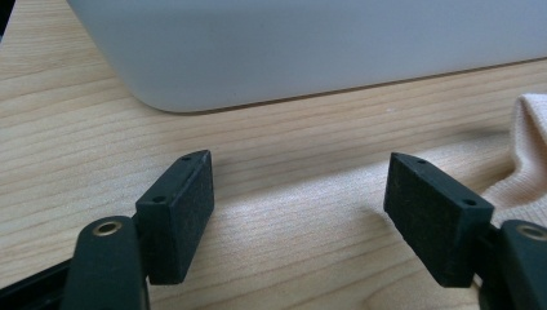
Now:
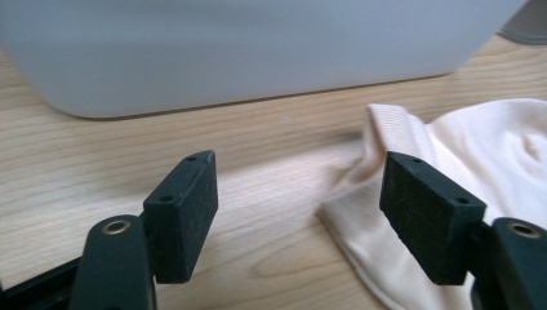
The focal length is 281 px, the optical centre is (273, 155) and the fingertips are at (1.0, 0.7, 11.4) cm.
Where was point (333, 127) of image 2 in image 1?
[451, 122]
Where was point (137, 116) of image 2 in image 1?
[224, 110]
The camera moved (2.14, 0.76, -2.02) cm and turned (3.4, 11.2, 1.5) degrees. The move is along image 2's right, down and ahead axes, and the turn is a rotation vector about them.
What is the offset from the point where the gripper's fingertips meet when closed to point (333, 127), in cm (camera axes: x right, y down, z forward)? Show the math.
In image 1: (451, 122)
Lens distortion: small
With the camera's turn undone = (451, 122) rotated by (-3.4, -11.2, -1.5) degrees = (380, 138)
Parallax in x = 380 - 333 = 47 px
Pixels from centre = 380 - 273 = 107 px
Depth = (focal length * move right - pixels from centre * move ahead) / parallax = (281 * 2.14 - 107 * (-2.02)) / 47 = (601.34 - (-216.14)) / 47 = 817.48 / 47 = 17.4 cm
Right of the camera = (x - centre x) * depth / focal length = (333 - 273) * 17.4 / 281 = 3.7 cm
Down from the camera = (y - centre y) * depth / focal length = (127 - 155) * 17.4 / 281 = -1.7 cm
From the fingertips = (right, down, depth) - fingertips = (3.7, -1.7, 17.4) - (1.0, 0.7, 11.4) = (2.7, -2.4, 6.0) cm
Between the fingers? no
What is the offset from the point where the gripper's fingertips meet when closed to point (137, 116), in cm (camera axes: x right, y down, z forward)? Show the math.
In image 1: (224, 110)
Lens distortion: small
With the camera's turn undone = (224, 110) rotated by (-3.4, -11.2, -1.5) degrees = (164, 127)
Parallax in x = 164 - 137 = 27 px
Pixels from centre = 164 - 273 = -109 px
Depth = (focal length * move right - pixels from centre * move ahead) / parallax = (281 * 2.14 - (-109) * (-2.02)) / 27 = (601.34 - 220.18) / 27 = 381.16 / 27 = 14.1 cm
Right of the camera = (x - centre x) * depth / focal length = (137 - 273) * 14.1 / 281 = -6.8 cm
Down from the camera = (y - centre y) * depth / focal length = (116 - 155) * 14.1 / 281 = -2.0 cm
From the fingertips = (right, down, depth) - fingertips = (-6.8, -2.0, 14.1) - (1.0, 0.7, 11.4) = (-7.8, -2.7, 2.7) cm
Between the fingers? no
